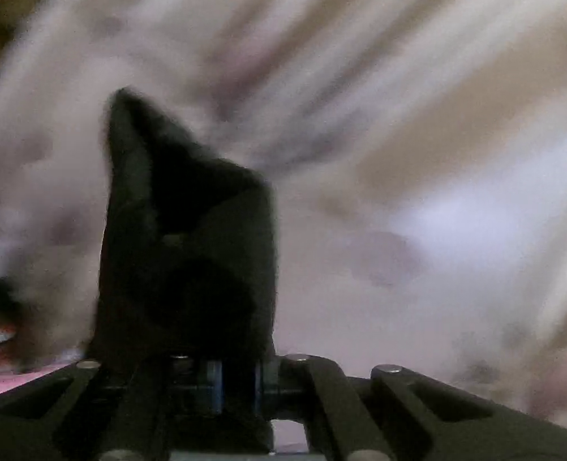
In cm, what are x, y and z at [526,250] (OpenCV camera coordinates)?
(32.4, 2.5, 49.9)

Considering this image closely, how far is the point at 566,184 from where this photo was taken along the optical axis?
19.26 inches

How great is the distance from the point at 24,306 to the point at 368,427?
753 millimetres

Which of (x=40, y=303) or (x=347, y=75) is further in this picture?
(x=40, y=303)

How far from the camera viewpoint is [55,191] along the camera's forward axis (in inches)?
24.79

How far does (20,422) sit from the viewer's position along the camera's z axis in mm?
61

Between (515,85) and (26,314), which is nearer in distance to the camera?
(515,85)

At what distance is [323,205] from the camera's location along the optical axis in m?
0.50

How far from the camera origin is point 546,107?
0.48 m

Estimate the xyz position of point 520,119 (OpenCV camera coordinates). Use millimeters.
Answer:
(316, -146, 488)

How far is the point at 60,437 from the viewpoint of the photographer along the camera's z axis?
62mm

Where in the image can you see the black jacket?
(190,251)

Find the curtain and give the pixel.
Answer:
[422, 87]

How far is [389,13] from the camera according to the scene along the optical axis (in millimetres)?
480

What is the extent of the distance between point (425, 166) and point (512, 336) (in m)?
0.26

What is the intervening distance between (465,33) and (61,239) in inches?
26.79

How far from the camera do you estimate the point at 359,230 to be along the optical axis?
52.0 cm

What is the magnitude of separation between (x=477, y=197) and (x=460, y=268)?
9.3 centimetres

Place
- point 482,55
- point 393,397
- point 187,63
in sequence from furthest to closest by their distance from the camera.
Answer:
point 187,63
point 482,55
point 393,397
